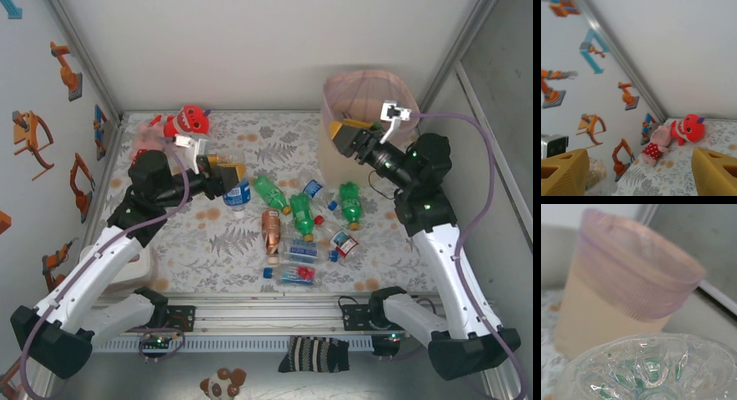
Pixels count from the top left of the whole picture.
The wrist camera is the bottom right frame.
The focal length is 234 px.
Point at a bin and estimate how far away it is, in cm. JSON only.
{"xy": [617, 302], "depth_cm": 41.5}
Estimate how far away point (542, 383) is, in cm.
46.2
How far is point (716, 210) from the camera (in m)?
0.754
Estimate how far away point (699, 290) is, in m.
0.869
